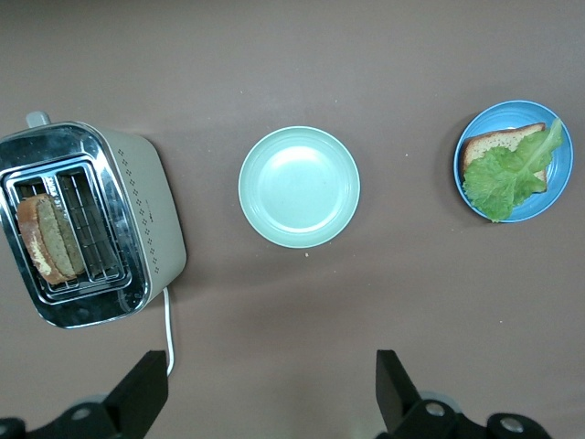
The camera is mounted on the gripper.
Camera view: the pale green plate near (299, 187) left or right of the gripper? right
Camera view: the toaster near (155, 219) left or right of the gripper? left
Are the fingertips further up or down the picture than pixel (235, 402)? up
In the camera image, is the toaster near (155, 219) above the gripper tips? yes
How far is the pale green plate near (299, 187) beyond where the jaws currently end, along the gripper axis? ~438 mm
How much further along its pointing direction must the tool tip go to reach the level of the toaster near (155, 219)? ~339 mm
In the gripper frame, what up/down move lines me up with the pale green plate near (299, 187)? up 85 mm
